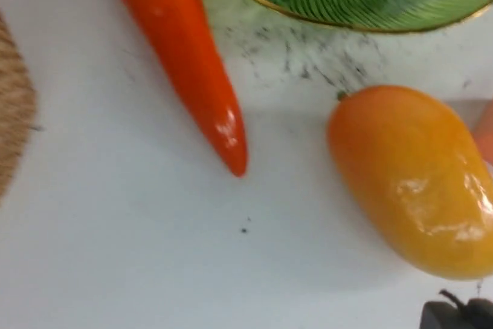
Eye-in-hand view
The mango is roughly 2.3 inches across.
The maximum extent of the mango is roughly 4.1 inches.
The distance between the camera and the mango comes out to 9.7 inches.
